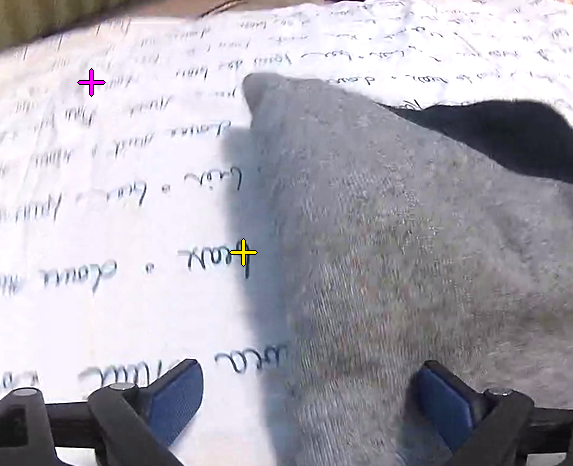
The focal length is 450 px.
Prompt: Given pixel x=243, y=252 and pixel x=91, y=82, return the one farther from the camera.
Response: pixel x=91, y=82

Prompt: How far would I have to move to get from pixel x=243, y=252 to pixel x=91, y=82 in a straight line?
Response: 32.1 cm

